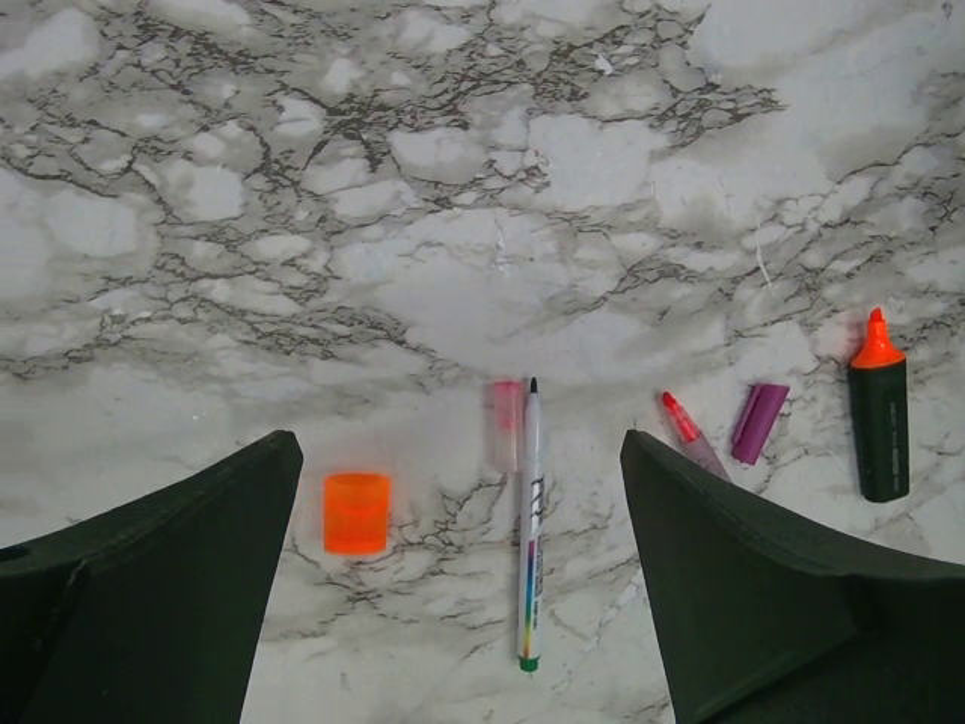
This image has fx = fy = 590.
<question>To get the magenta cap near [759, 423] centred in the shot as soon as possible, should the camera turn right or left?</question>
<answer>Right.</answer>
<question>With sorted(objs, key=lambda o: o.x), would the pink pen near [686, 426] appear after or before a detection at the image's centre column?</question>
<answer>After.</answer>
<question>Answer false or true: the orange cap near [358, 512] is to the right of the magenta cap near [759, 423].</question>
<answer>False.</answer>
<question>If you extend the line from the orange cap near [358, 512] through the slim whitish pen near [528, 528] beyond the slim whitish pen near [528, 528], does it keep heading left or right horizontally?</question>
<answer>Right.</answer>
